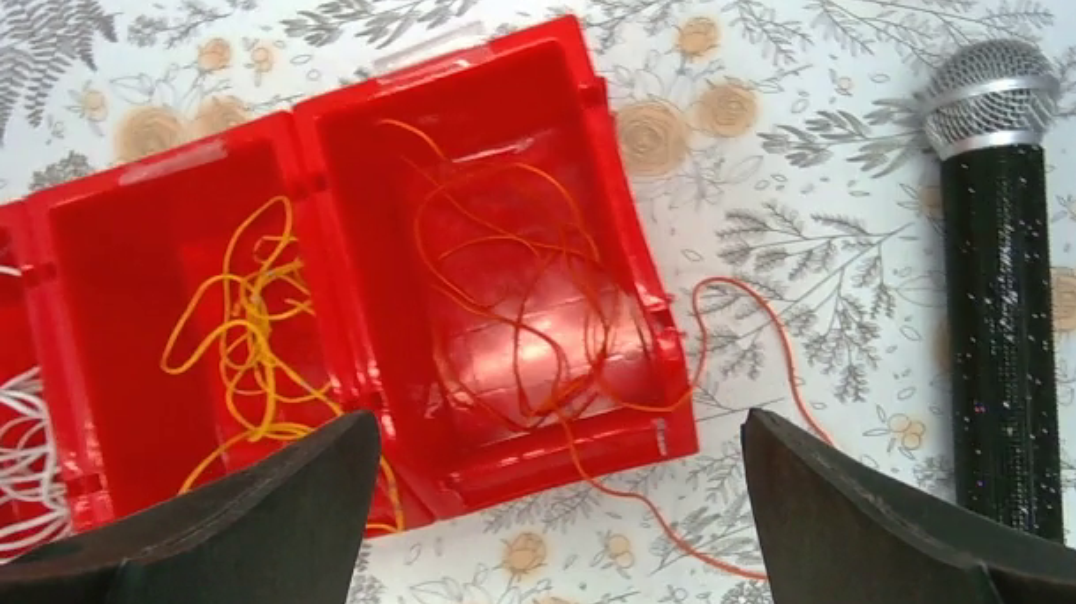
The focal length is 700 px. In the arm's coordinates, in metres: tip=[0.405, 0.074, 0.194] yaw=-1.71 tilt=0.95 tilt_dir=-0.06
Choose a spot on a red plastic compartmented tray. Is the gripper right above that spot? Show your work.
Red plastic compartmented tray: at (124, 242)
Spot straight below the gripper: (606, 409)
Offset right in the image ≈ -0.219 m
Offset up in the image ≈ 0.076 m
Image right, in the arm's axes = (cos(yaw), sin(yaw)) = (cos(-1.71), sin(-1.71)) = (-0.139, -0.990)
Image up, in the arm's axes = (-sin(yaw), cos(yaw)) = (0.990, -0.139)
Move = offset right · image right + offset up · image up = -0.219 · (-0.139, -0.990) + 0.076 · (0.990, -0.139) = (0.106, 0.206) m
New position = tip + move = (0.405, 0.074) + (0.106, 0.206) = (0.511, 0.280) m
Length of the move = √(0.106² + 0.206²) = 0.232 m
Lined up (within 0.02 m)? 0.232 ≥ 0.02, so no
